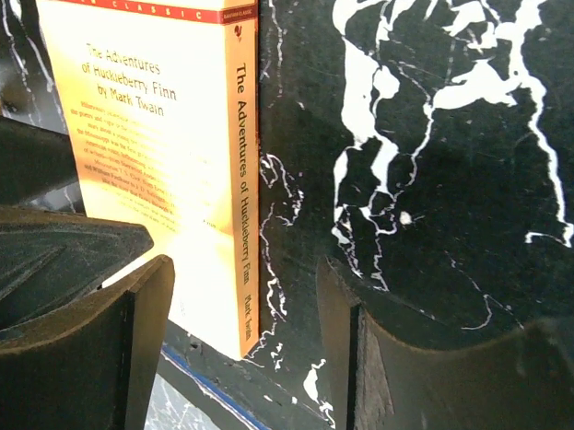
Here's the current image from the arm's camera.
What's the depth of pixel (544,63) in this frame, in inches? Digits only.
3.6
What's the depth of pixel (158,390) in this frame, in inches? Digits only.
15.7
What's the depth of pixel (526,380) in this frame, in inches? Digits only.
1.5
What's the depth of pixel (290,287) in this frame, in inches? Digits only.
7.3
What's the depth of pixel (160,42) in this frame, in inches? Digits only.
5.4
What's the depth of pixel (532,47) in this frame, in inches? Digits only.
3.7
